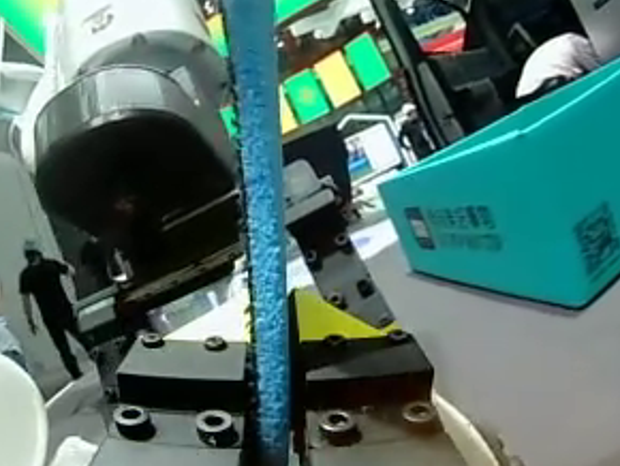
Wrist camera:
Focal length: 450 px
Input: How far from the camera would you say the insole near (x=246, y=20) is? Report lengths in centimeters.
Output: Roughly 6.4 centimeters
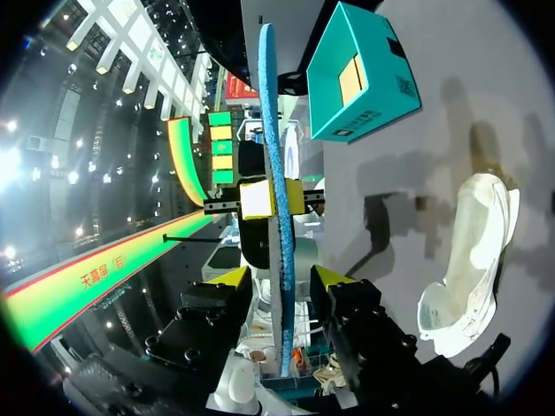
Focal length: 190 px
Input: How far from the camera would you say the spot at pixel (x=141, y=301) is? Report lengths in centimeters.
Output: Roughly 467.6 centimeters
